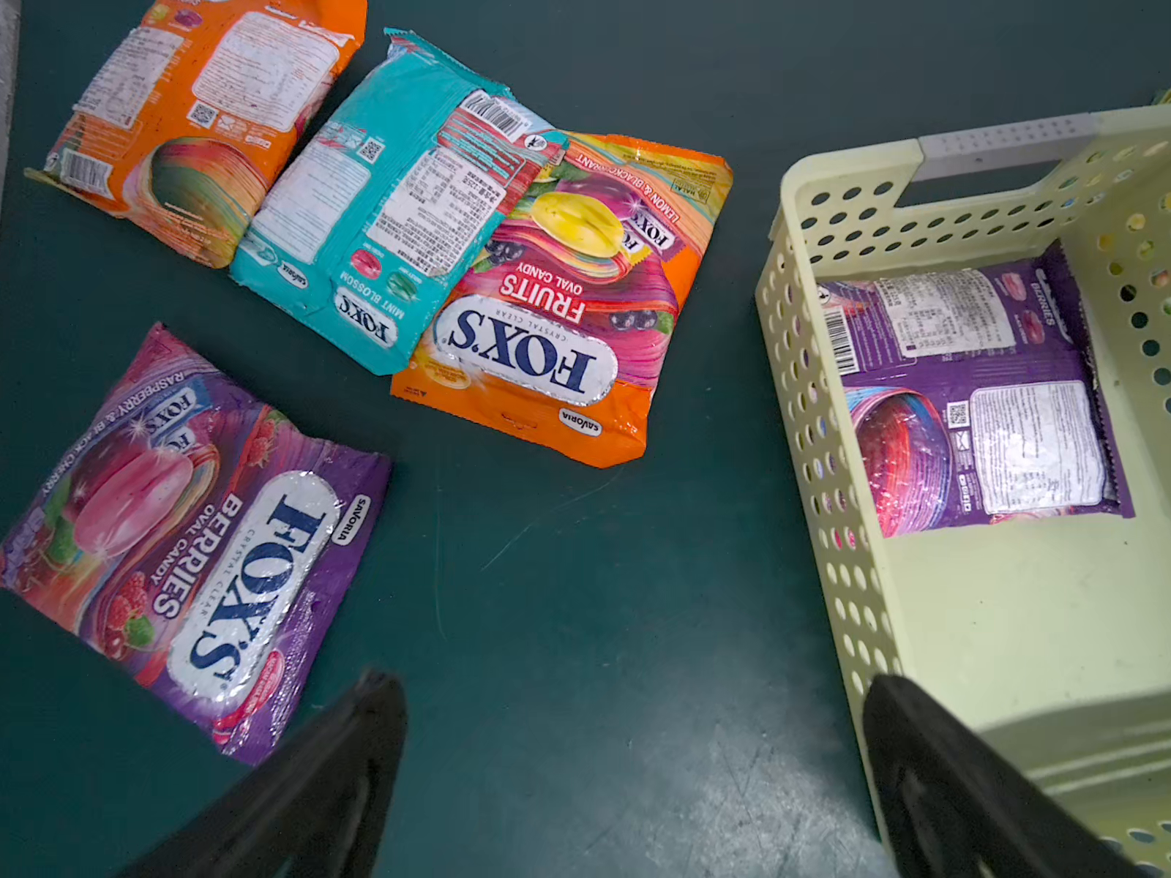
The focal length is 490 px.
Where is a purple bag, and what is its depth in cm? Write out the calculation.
Location: (183, 539)
Opposite edges: (74, 443), (330, 622)
Size in the image = sqrt((330 - 74)**2 + (622 - 443)**2) = 312 px
Physical size ~ 14.2 cm
Depth = focal length * physical size / size in the image = 490 * 14.2 / 312 = 22.3 cm
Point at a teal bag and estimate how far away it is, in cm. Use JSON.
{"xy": [388, 221], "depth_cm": 25.3}
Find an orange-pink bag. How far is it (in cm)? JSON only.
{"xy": [549, 305], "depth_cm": 25.2}
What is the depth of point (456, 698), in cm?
23.4
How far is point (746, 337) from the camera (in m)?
0.276
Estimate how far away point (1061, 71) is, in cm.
31.8
